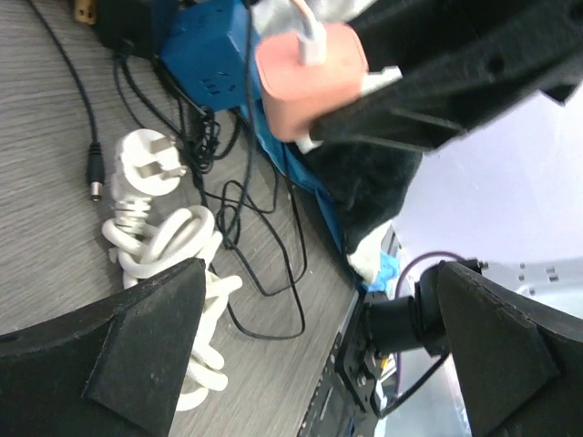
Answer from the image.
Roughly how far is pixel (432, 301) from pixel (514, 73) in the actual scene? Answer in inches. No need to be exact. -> roughly 12 inches
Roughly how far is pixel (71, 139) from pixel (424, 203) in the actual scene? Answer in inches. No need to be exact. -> roughly 24 inches
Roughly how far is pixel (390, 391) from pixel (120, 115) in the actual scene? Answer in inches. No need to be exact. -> roughly 17 inches
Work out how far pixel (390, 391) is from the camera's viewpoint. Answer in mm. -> roughly 477 millimeters
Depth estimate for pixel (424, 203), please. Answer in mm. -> roughly 714 millimeters
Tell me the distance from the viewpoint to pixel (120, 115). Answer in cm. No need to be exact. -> roughly 26 centimeters
